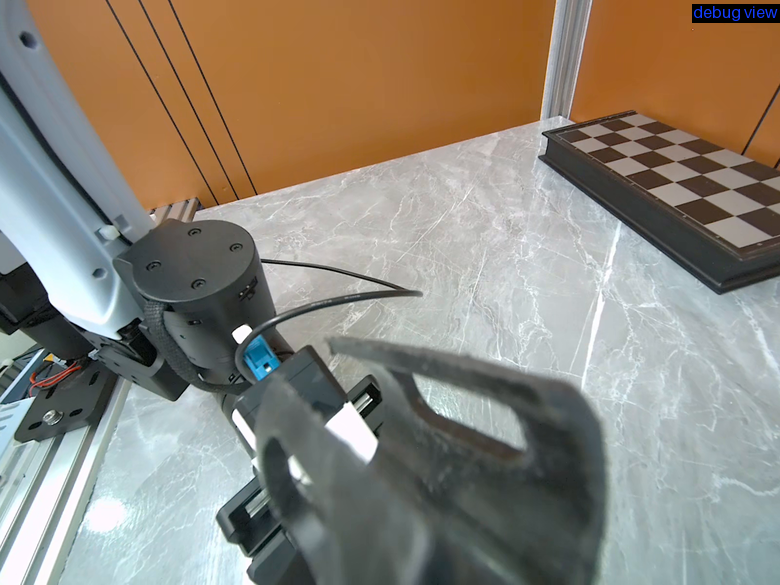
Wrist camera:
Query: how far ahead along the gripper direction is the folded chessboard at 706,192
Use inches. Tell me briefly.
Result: 11.7 inches forward.
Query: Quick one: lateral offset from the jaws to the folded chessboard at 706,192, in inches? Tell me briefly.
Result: 12.7 inches right or so.
